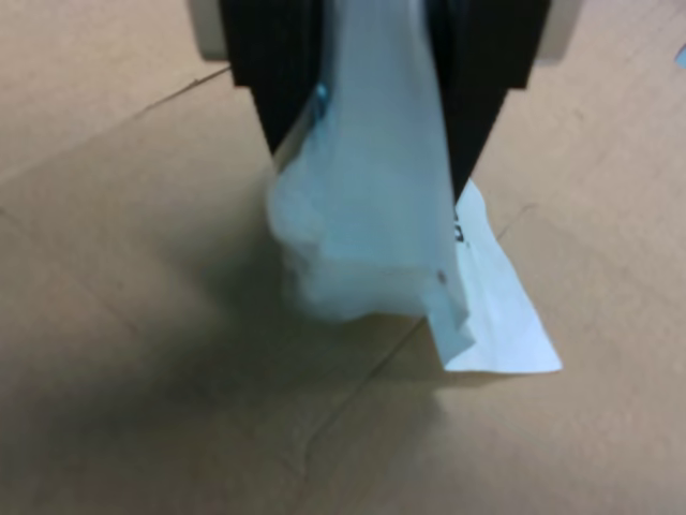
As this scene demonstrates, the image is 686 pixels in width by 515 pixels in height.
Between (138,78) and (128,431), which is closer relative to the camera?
(128,431)

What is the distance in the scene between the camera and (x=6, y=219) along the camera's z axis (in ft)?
0.387

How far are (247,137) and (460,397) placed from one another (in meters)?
0.071

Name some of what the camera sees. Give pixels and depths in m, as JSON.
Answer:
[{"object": "cardboard sheet", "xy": [129, 354], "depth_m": 0.107}]

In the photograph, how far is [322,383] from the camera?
0.111m

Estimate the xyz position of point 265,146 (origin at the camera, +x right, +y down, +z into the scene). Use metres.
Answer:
(-0.017, -0.024, 0.144)

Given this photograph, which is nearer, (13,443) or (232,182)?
(13,443)

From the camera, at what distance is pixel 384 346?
0.118 m

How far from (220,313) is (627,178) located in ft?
0.349

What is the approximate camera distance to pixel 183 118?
144 mm

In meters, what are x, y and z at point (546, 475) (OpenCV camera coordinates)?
(0.033, 0.036, 0.109)

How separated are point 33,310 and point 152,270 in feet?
0.065

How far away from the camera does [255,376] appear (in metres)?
0.109

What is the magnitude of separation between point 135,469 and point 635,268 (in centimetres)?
10.8

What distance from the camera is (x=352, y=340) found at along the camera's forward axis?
117 mm

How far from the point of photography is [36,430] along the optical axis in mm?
97

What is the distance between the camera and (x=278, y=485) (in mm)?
99

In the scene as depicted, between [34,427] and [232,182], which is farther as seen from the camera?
[232,182]
